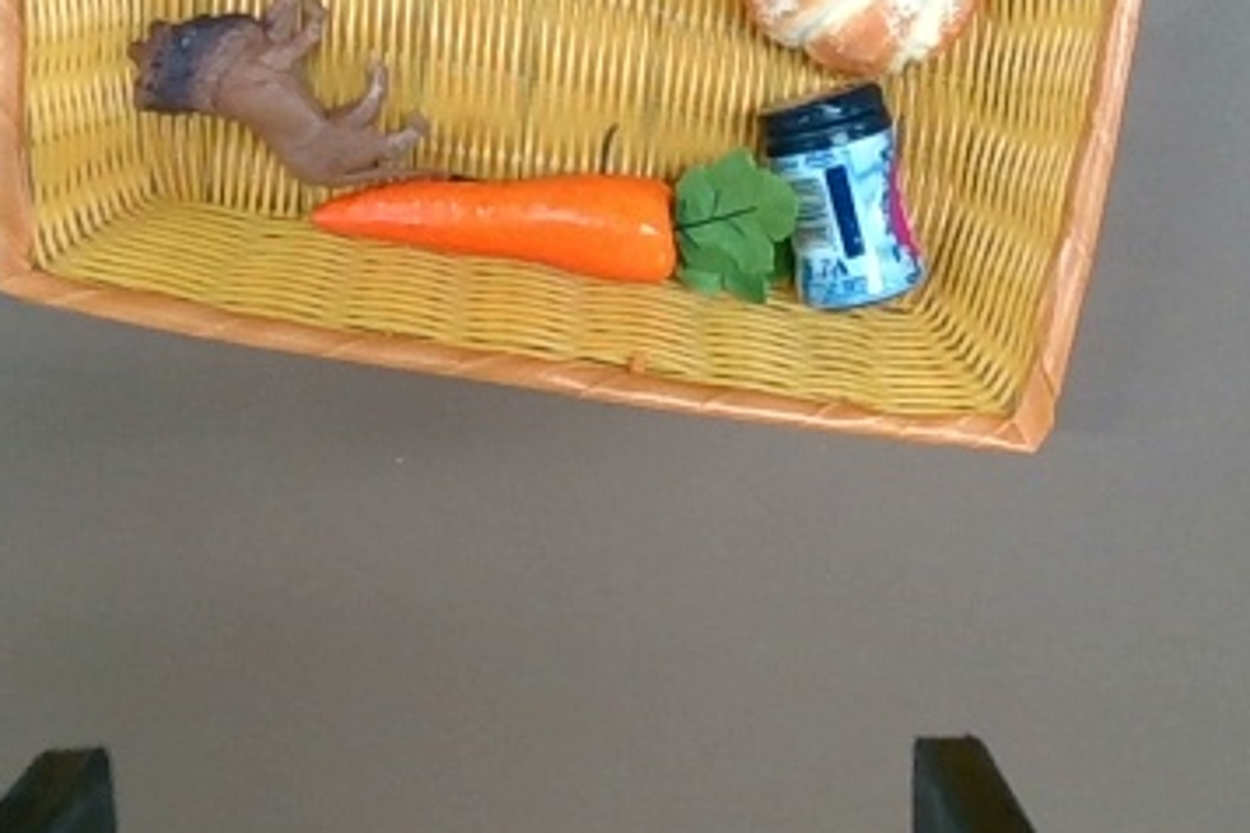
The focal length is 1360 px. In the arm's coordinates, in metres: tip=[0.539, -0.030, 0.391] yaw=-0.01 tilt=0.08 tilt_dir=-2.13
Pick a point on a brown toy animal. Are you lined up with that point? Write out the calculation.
Brown toy animal: at (225, 68)
Where the gripper would land: (612, 253)
Offset right in the picture ≈ -0.143 m
Offset up in the picture ≈ 0.071 m
Picture right, in the arm's axes = (cos(yaw), sin(yaw)) = (cos(-0.01), sin(-0.01)) = (1.000, -0.010)
Picture up, in the arm's axes = (-sin(yaw), cos(yaw)) = (0.010, 1.000)
Move = offset right · picture right + offset up · picture up = -0.143 · (1.000, -0.010) + 0.071 · (0.010, 1.000) = (-0.142, 0.072) m
Target = tip + move = (0.539, -0.030) + (-0.142, 0.072) = (0.397, 0.042) m
Length of the move = √((-0.142)² + 0.072²) = 0.159 m
Lined up (within 0.02 m)? 0.159 ≥ 0.02, so no
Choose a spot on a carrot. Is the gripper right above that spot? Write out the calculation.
Carrot: at (589, 225)
Where the gripper would land: (612, 253)
Offset right in the picture ≈ -0.009 m
Offset up in the picture ≈ 0.011 m
Picture right, in the arm's axes = (cos(yaw), sin(yaw)) = (cos(-0.01), sin(-0.01)) = (1.000, -0.010)
Picture up, in the arm's axes = (-sin(yaw), cos(yaw)) = (0.010, 1.000)
Move = offset right · picture right + offset up · picture up = -0.009 · (1.000, -0.010) + 0.011 · (0.010, 1.000) = (-0.009, 0.011) m
Target = tip + move = (0.539, -0.030) + (-0.009, 0.011) = (0.530, -0.019) m
Length of the move = √((-0.009)² + 0.011²) = 0.014 m
Lined up (within 0.02 m)? 0.014 < 0.02, so yes
